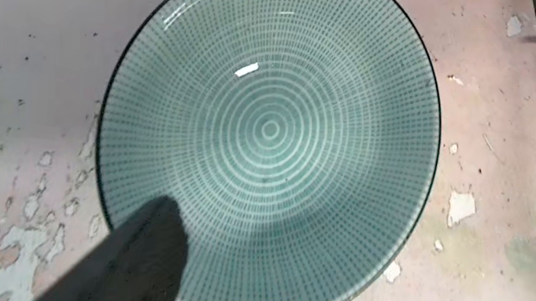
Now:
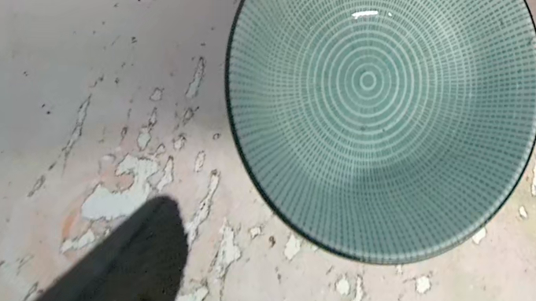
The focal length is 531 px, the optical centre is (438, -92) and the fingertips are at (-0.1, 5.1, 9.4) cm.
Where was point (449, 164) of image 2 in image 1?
[350, 212]
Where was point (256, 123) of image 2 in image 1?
[137, 193]
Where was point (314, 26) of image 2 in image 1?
[210, 79]
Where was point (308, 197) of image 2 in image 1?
[196, 264]
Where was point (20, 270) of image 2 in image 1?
out of view
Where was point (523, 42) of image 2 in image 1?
[421, 84]
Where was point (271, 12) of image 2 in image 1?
[155, 73]
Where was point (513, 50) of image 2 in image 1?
[413, 92]
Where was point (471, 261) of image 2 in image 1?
out of view
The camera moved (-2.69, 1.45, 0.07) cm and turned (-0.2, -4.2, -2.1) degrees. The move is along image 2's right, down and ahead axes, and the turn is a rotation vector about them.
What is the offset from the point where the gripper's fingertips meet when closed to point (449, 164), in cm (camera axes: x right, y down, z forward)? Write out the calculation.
In image 1: (350, 212)
Lens distortion: small
Corrected for the turn = (350, 212) rotated by (0.2, 4.2, 2.1) degrees = (379, 204)
Disparity in x = 379 - 449 = -70 px
Pixels from centre = 379 - 438 = -59 px
Depth = (focal length * move right - pixels from centre * move ahead) / disparity = (531 * (-2.69) - (-59) * 0.07) / (-70) = (-1428.39 - (-4.13)) / (-70) = -1424.26 / (-70) = 20.3 cm
Right of the camera: about 0.4 cm
Down from the camera: about 9.1 cm
From the fingertips = (right, down, depth) - fingertips = (0.4, 9.1, 20.3) - (-0.1, 5.1, 9.4) = (0.5, 4.0, 10.9) cm
Is that point where the fingertips would close? no
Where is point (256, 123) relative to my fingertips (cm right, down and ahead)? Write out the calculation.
In image 1: (137, 193)
Lens distortion: small
Corrected for the turn = (137, 193) rotated by (0.2, 4.2, 2.1) degrees = (177, 170)
Disparity in x = 177 - 256 = -79 px
Pixels from centre = 177 - 438 = -261 px
Depth = (focal length * move right - pixels from centre * move ahead) / disparity = (531 * (-2.69) - (-261) * 0.07) / (-79) = (-1428.39 - (-18.27)) / (-79) = -1410.12 / (-79) = 17.8 cm
Right of the camera: about -6.1 cm
Down from the camera: about 6.7 cm
From the fingertips = (right, down, depth) - fingertips = (-6.1, 6.7, 17.8) - (-0.1, 5.1, 9.4) = (-6.0, 1.6, 8.4) cm
Is that point where the fingertips would close? no
